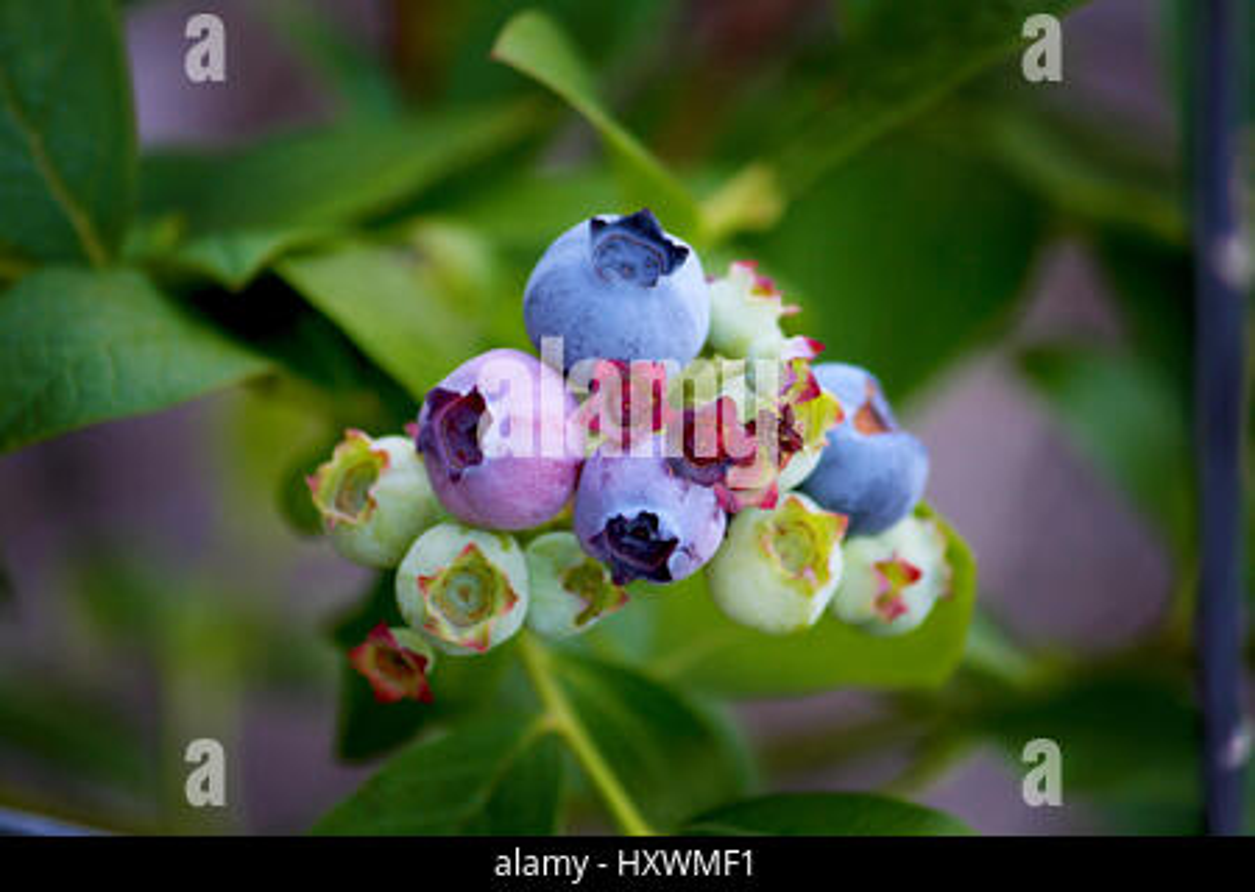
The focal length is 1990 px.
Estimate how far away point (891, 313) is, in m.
0.256
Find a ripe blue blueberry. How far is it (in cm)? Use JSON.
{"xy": [620, 294], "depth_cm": 14.6}
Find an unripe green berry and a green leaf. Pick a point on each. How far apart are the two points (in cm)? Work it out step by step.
Unripe green berry: at (779, 567), depth ≈ 15.1 cm
Green leaf: at (327, 171), depth ≈ 22.5 cm
Offset in the image plane ≈ 6.1 cm
Depth offset = 22.5 − 15.1 = 7.4 cm
Distance = √(offset in the image plane² + depth offset²) = √(6.1² + 7.4²) = 9.6 cm
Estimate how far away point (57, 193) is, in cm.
18.9
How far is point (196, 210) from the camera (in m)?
0.230
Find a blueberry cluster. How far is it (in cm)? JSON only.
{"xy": [634, 466], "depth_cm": 14.3}
